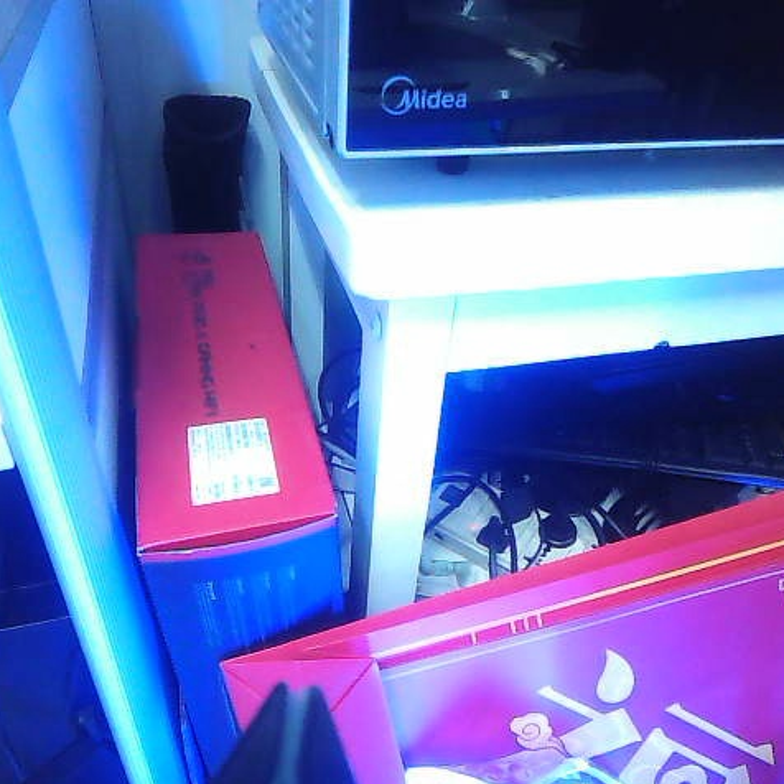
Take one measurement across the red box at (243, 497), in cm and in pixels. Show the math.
Actual size ≈ 10.9 cm
Edge pixels: (137, 506), (332, 490)
Size in the image = √((332 - 137)² + (506 - 490)²) = 196 px
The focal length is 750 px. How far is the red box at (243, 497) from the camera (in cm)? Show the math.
Depth = focal length · actual size / size in the image = 750 · 10.9 / 196 = 41.7 cm
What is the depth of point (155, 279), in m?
0.608
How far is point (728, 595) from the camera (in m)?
0.467
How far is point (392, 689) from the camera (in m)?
0.461
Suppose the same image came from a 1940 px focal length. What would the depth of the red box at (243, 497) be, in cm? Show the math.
Depth = focal length · actual size / size in the image = 1940 · 10.9 / 196 = 107.9 cm
